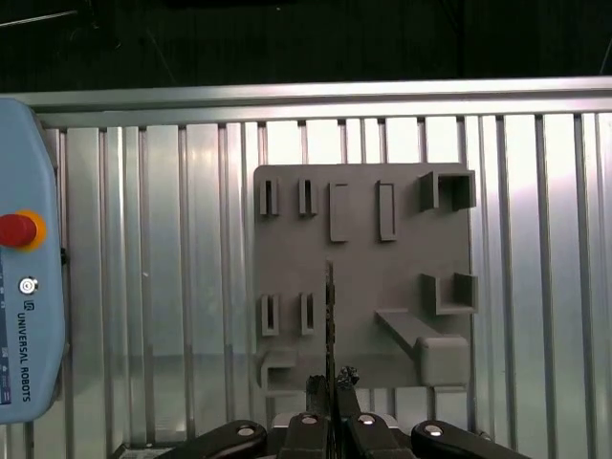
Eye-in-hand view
the teach pendant at <24, 288> z-depth (inches) = 13.2
the tray at <363, 277> z-depth (inches) = 14.4
point <267, 293> z-depth (inches) = 14.3
point <509, 270> z-depth (inches) = 14.7
point <148, 394> z-depth (inches) = 14.5
point <246, 296> z-depth (inches) = 14.5
viewer distance to point <532, 41> (inches) = 45.6
depth at point <522, 401> (inches) = 14.6
